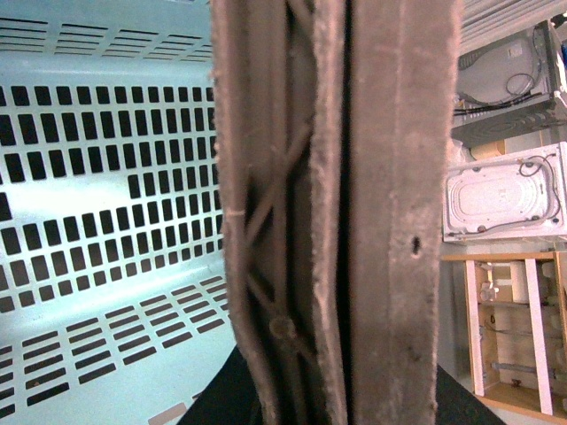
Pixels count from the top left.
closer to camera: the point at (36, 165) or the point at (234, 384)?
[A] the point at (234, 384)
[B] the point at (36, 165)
[A] the point at (234, 384)

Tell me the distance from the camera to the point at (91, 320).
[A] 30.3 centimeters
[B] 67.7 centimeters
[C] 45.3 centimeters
[A] 30.3 centimeters

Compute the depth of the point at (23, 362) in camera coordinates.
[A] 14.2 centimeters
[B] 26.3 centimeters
[B] 26.3 centimeters

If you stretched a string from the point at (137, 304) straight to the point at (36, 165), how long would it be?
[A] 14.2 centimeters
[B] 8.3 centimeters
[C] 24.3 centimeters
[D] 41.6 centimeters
[A] 14.2 centimeters

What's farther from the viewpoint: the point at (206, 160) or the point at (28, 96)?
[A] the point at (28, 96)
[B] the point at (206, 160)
[B] the point at (206, 160)

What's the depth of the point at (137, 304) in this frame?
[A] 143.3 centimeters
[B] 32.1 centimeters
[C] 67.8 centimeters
[B] 32.1 centimeters

